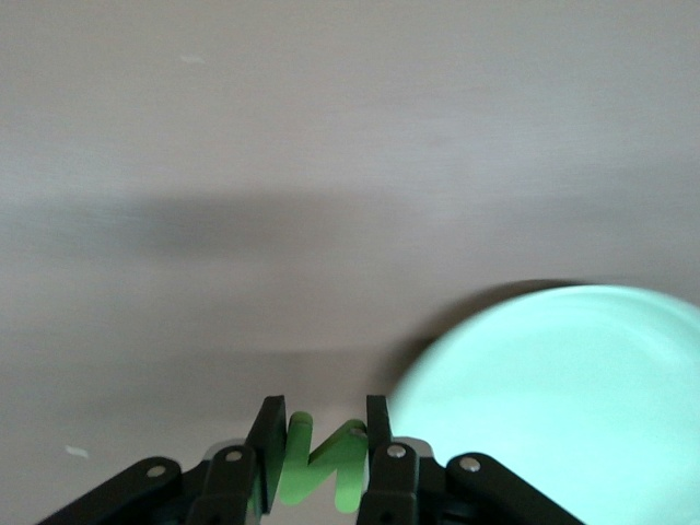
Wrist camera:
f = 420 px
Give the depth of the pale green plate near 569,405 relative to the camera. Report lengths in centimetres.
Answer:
Approx. 22.0 cm.
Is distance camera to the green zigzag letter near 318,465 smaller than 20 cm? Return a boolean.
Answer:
True
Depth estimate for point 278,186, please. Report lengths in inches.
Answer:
Approx. 8.1 in.
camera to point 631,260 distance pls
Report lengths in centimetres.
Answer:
Approx. 21.3 cm.
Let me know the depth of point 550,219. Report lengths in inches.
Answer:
Approx. 8.2 in.
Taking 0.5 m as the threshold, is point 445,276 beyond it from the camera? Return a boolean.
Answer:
False
